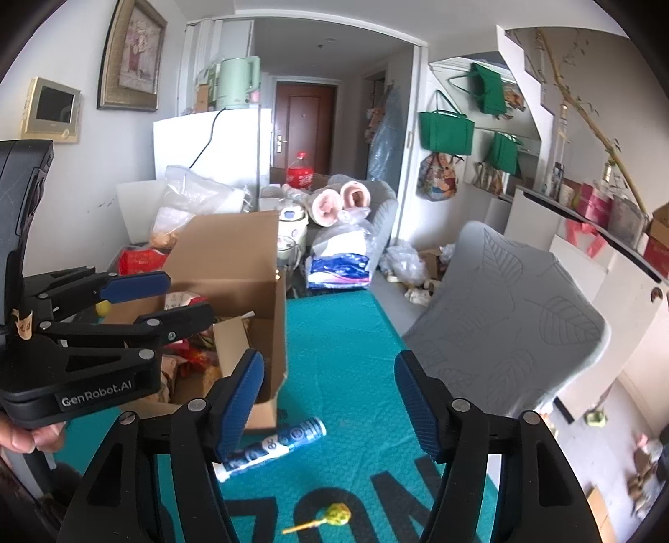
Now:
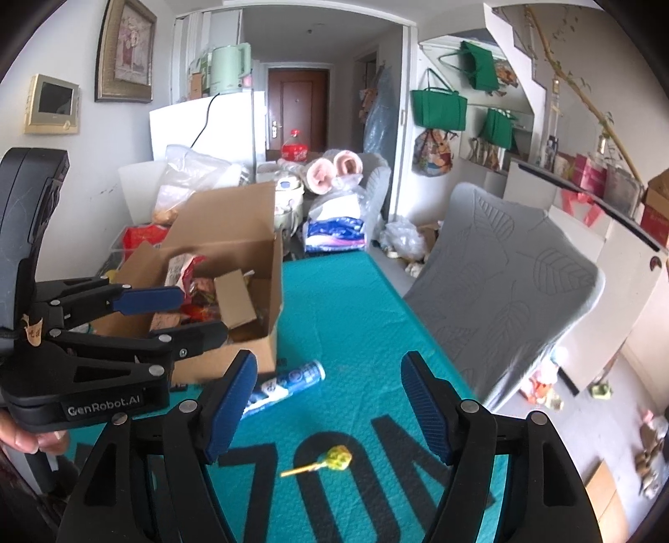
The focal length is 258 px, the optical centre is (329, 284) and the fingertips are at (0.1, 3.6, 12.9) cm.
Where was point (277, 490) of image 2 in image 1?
[277, 542]
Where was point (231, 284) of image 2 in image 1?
[230, 329]
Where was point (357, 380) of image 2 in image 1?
[358, 435]
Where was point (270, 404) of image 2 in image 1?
[270, 460]
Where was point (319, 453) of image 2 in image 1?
[318, 508]
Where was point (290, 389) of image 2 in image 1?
[291, 446]
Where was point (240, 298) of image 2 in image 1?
[239, 345]
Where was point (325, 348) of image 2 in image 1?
[326, 400]
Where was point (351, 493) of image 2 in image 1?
out of view
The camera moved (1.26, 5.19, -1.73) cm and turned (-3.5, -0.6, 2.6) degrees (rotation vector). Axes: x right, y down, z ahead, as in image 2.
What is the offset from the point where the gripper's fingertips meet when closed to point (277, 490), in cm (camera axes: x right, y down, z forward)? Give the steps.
Same point in image 1: (277, 542)
Lens distortion: too large to triangulate
Depth ≈ 19.9 cm
Right of the camera ≈ -5.4 cm
Down from the camera ≈ 21.3 cm
From the fingertips = (right, down, depth) − fingertips = (-5.4, 21.3, 19.9) − (0.1, 3.6, 12.9) = (-5.5, 17.7, 7.0) cm
Is that point where the fingertips would close? no
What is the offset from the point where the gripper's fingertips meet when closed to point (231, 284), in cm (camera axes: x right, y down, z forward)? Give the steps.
Same point in image 1: (230, 329)
Lens distortion: too large to triangulate
Depth ≈ 34.9 cm
Right of the camera ≈ -14.0 cm
Down from the camera ≈ -0.1 cm
From the fingertips = (right, down, depth) − fingertips = (-14.0, -0.1, 34.9) − (0.1, 3.6, 12.9) = (-14.1, -3.7, 22.0) cm
Is that point where the fingertips would close? no
